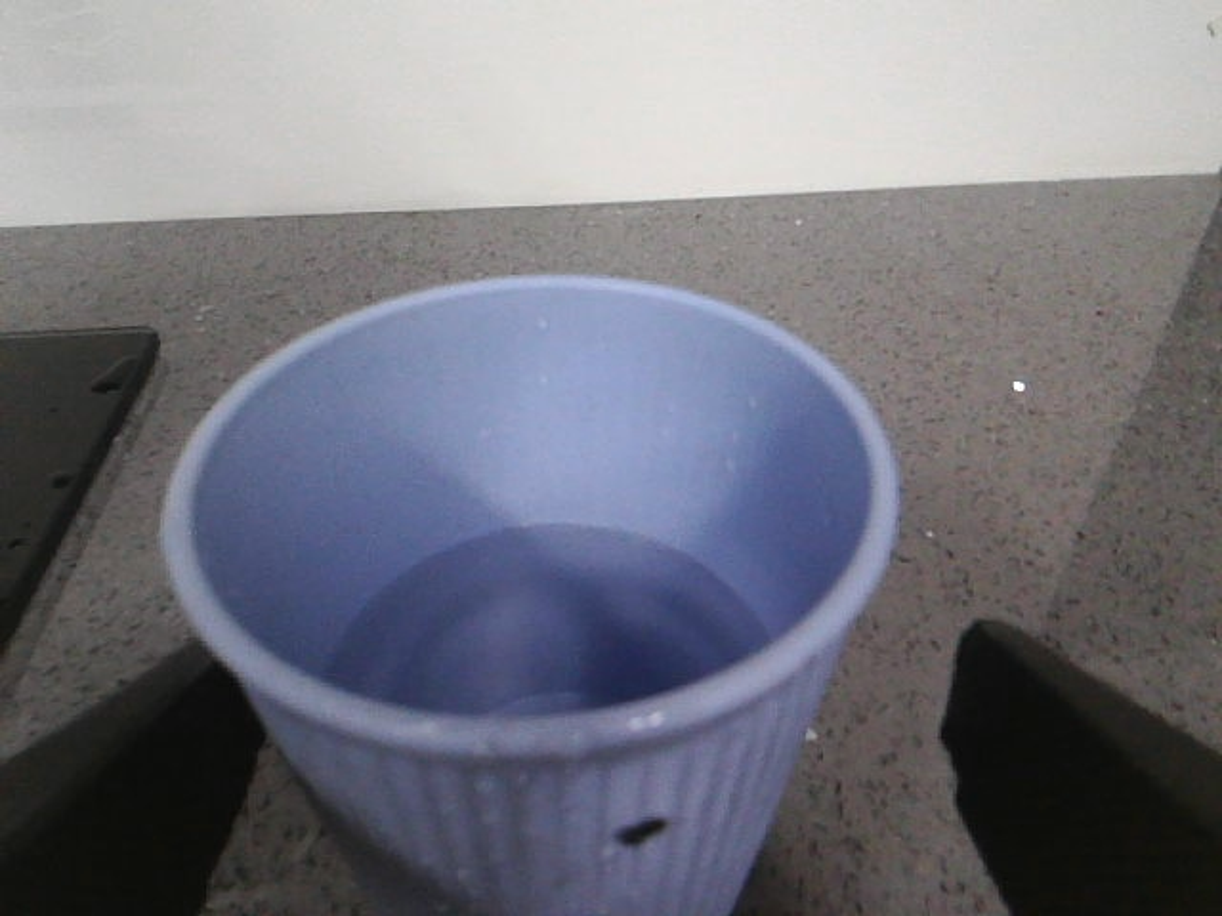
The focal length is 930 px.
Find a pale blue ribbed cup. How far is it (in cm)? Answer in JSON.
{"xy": [527, 768], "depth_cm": 8.1}
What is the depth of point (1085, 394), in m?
0.309
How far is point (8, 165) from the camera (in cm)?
39.1
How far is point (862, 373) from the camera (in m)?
0.319
